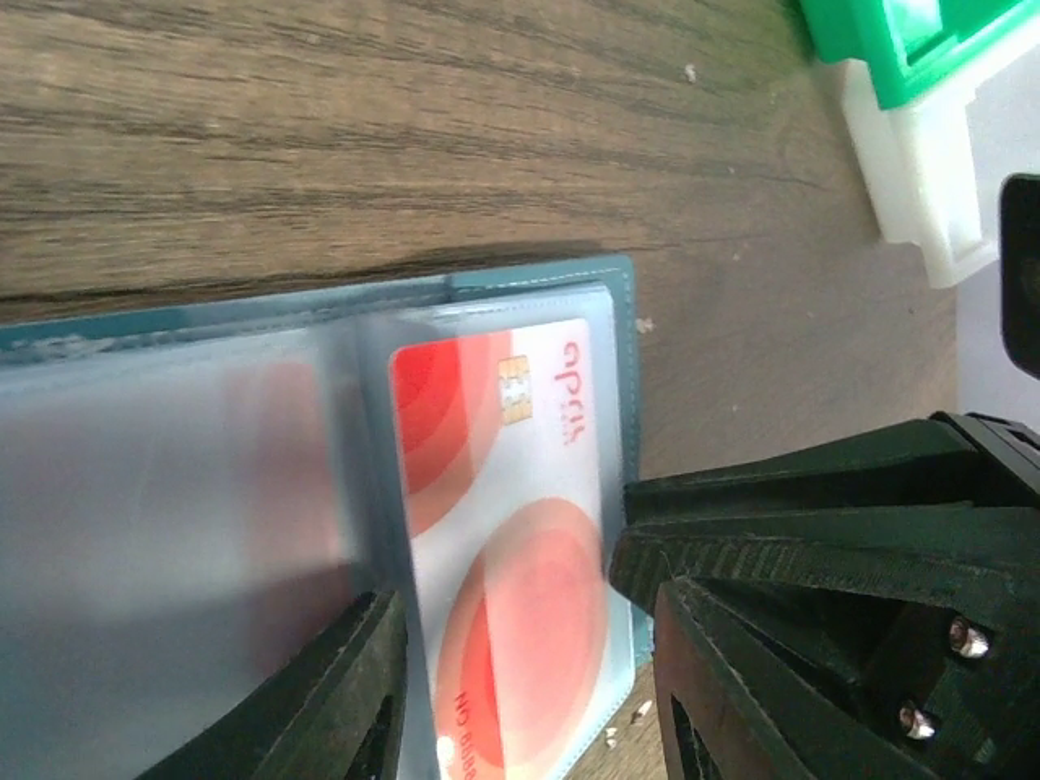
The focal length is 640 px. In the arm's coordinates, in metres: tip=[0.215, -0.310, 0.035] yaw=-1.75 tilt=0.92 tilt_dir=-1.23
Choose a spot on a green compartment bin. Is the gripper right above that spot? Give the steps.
Green compartment bin: at (912, 41)
Going straight down, the gripper lands at: (473, 608)
Gap right in the picture ≈ 0.191 m
Gap up in the picture ≈ 0.154 m
Picture right, in the arm's axes = (cos(yaw), sin(yaw)) = (cos(-1.75), sin(-1.75)) = (-0.178, -0.984)
Picture up, in the arm's axes = (-sin(yaw), cos(yaw)) = (0.984, -0.178)
Move = gap right × picture right + gap up × picture up = 0.191 × (-0.178, -0.984) + 0.154 × (0.984, -0.178) = (0.118, -0.215) m
New position = tip + move = (0.215, -0.310) + (0.118, -0.215) = (0.333, -0.525) m
Length of the move = √(0.118² + (-0.215)²) = 0.245 m
Lined up (within 0.02 m)? 0.245 ≥ 0.02, so no
